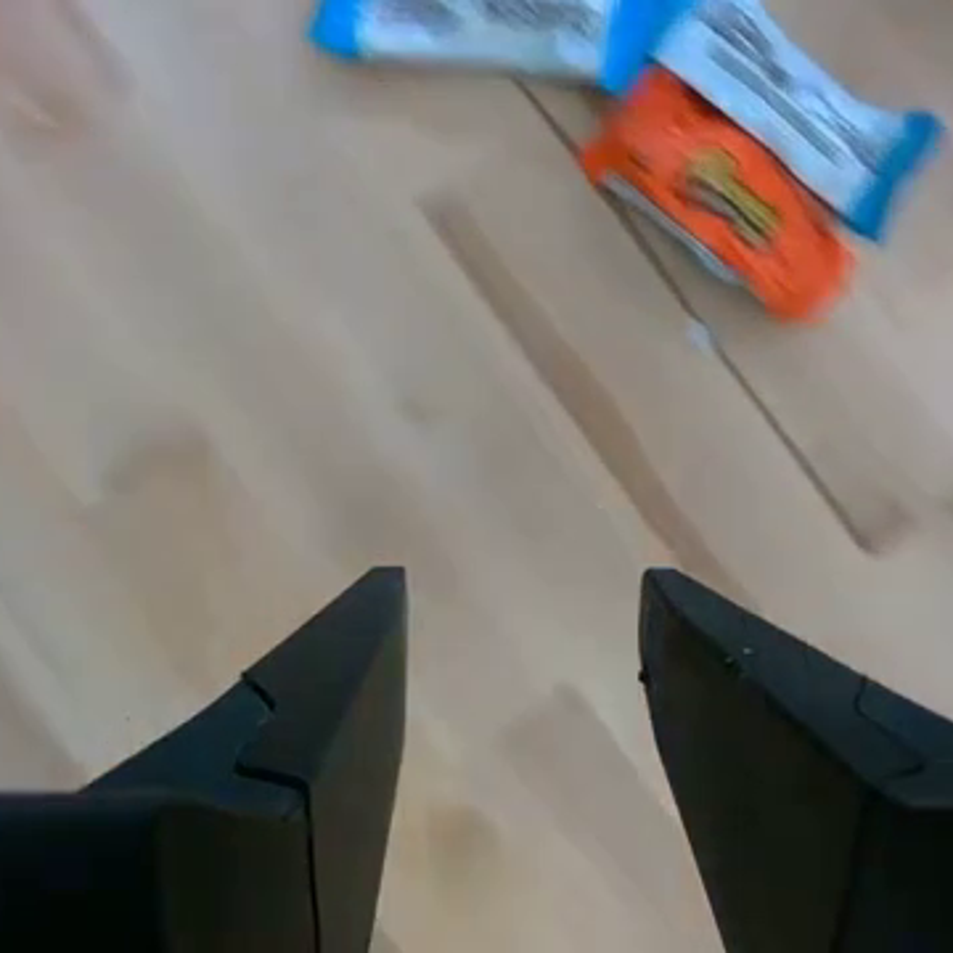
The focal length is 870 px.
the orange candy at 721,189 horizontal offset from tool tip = 56 millimetres right.
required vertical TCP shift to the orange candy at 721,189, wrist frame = 46 millimetres up.
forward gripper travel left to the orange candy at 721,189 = 140 millimetres.
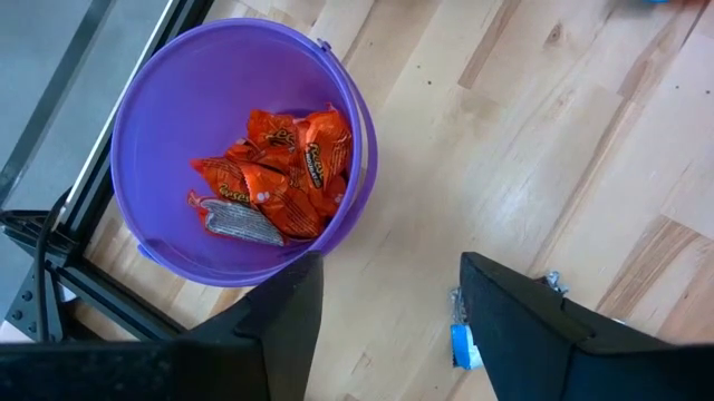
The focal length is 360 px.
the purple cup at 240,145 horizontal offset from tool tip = 107 millimetres left.
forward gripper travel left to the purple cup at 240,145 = 192 millimetres.
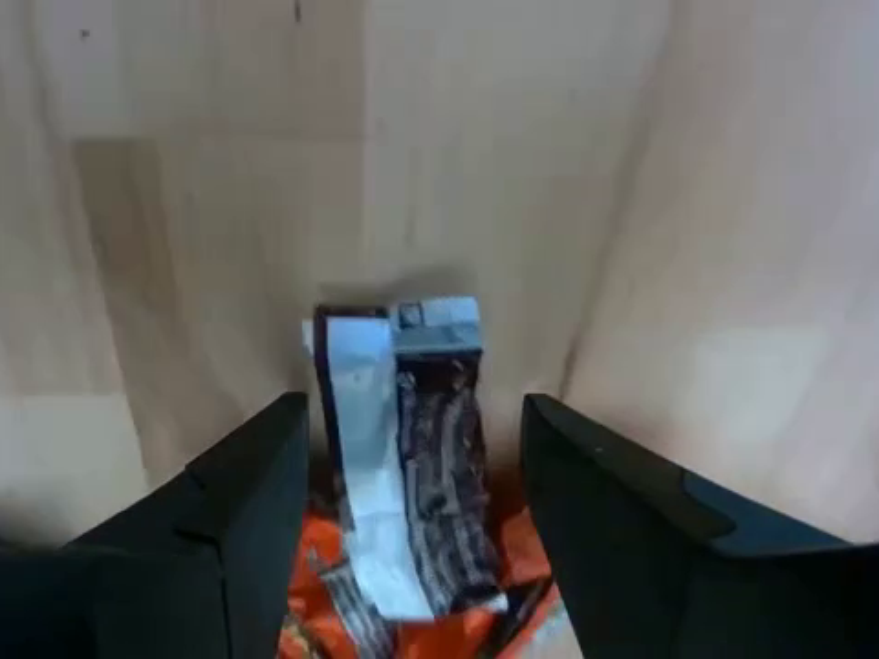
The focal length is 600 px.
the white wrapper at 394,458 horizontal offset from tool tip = 7 millimetres left.
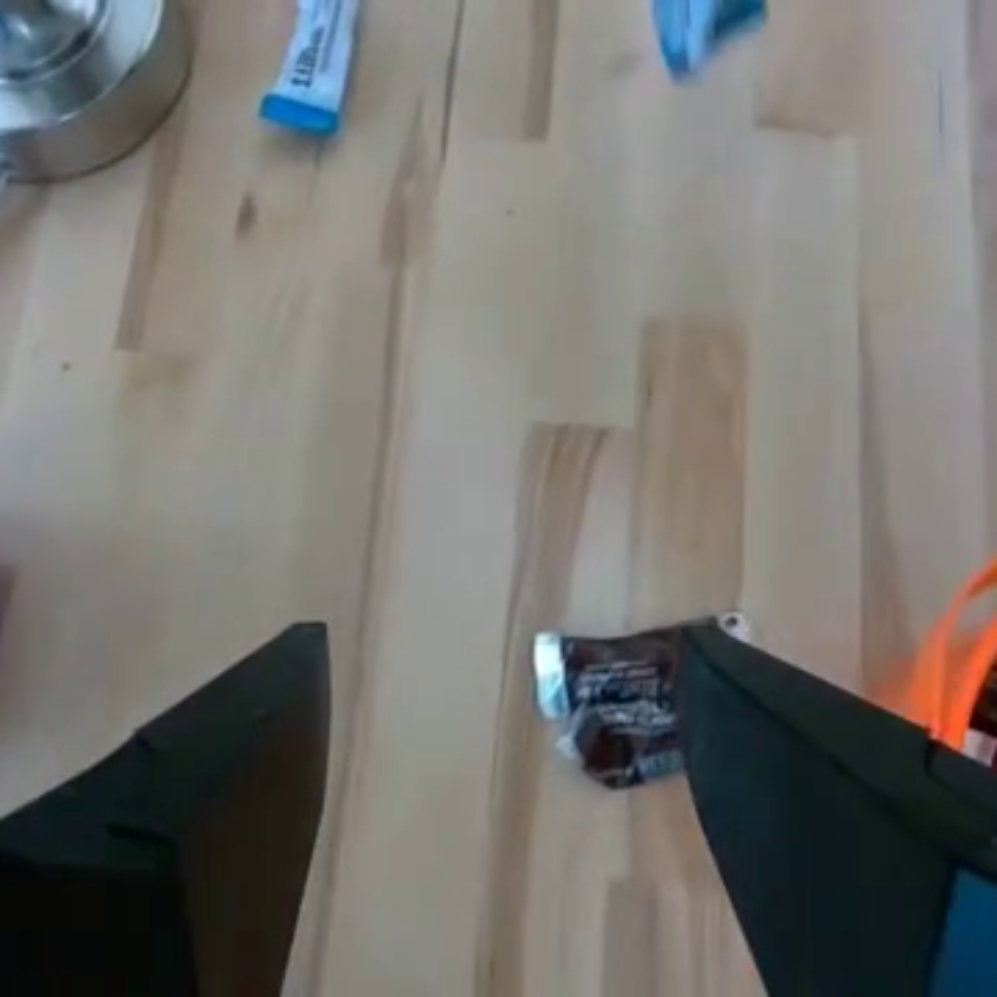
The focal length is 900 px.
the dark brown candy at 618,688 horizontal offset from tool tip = 59 millimetres right.
